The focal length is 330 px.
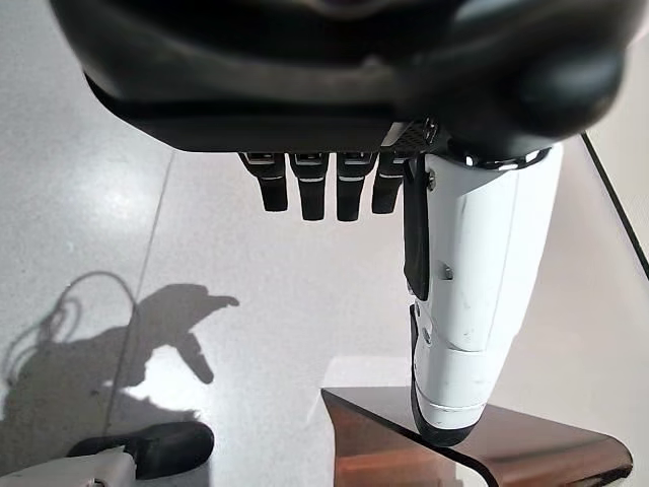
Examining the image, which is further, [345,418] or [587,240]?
[587,240]

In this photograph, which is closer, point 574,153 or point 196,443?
point 196,443

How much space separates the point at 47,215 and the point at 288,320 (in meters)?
0.397

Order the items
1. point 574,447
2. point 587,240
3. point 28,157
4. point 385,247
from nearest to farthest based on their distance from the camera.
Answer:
point 574,447 < point 28,157 < point 385,247 < point 587,240

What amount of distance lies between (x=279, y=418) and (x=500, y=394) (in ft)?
1.545

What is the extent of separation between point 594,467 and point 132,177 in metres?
0.743

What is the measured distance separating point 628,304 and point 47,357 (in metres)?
1.385

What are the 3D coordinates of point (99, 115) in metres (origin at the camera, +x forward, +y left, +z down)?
(0.579, 0.410, -0.216)

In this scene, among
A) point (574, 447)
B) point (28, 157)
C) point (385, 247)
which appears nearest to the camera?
point (574, 447)

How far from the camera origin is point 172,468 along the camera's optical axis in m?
0.413

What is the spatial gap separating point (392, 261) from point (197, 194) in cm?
40.9

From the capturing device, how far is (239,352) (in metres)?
0.520

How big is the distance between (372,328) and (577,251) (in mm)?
754

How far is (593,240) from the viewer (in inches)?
41.04

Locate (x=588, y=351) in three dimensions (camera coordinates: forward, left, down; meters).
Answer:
(0.841, -0.652, 0.289)

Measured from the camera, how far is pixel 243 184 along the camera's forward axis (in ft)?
2.101

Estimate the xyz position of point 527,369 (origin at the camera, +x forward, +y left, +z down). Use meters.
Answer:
(0.736, -0.433, 0.293)

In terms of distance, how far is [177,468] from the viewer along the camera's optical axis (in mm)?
417

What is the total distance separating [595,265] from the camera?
997 mm

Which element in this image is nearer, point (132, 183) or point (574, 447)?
point (574, 447)

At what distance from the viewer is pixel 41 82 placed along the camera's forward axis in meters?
0.557

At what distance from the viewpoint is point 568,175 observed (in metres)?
1.140

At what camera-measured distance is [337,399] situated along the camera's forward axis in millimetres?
518
